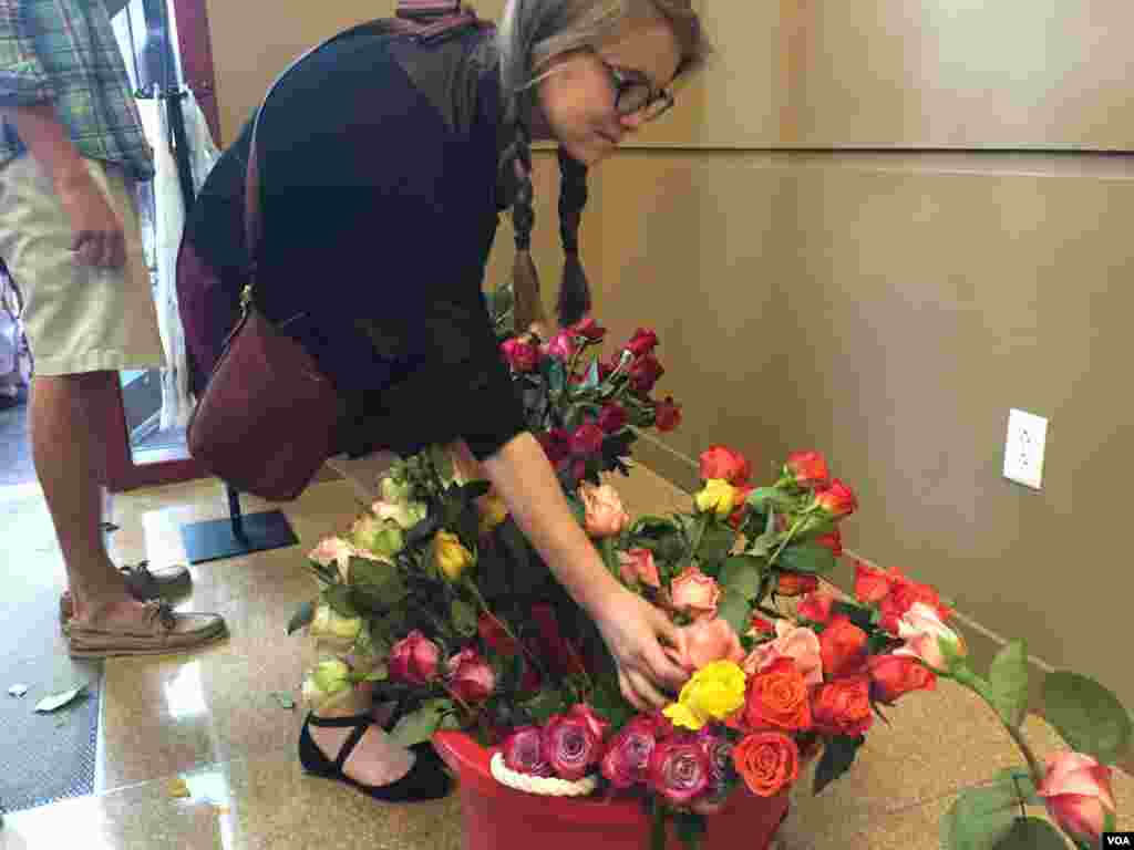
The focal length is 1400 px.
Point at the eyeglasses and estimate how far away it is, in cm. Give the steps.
Pixel: (638, 94)
Opposite edges: (599, 60), (665, 112)
Size in pixels = sqrt((665 - 599)^2 + (112 - 60)^2) = 84 px
Real size ≈ 9.8 cm
Depth = focal length * real size / size in pixels = 1400 * 9.8 / 84 = 163.3 cm
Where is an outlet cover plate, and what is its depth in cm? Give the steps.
Pixel: (1026, 447)
Opposite edges: (1026, 412), (1026, 486)
Size in pixels = 486 - 412 = 74 px
Real size ≈ 11.6 cm
Depth = focal length * real size / size in pixels = 1400 * 11.6 / 74 = 219.5 cm
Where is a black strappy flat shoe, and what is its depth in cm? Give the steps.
Pixel: (397, 791)
Opposite edges: (299, 738), (452, 789)
Size in pixels = sqrt((452 - 299)^2 + (789 - 738)^2) = 161 px
Real size ≈ 23.5 cm
Depth = focal length * real size / size in pixels = 1400 * 23.5 / 161 = 204.3 cm
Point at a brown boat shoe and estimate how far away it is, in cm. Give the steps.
Pixel: (146, 633)
Opposite edges: (68, 643), (225, 625)
Size in pixels = sqrt((225 - 68)^2 + (643 - 625)^2) = 158 px
Real size ≈ 27.6 cm
Depth = focal length * real size / size in pixels = 1400 * 27.6 / 158 = 244.6 cm
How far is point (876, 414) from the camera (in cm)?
249.3
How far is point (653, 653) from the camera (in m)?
1.574
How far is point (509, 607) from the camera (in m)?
1.815
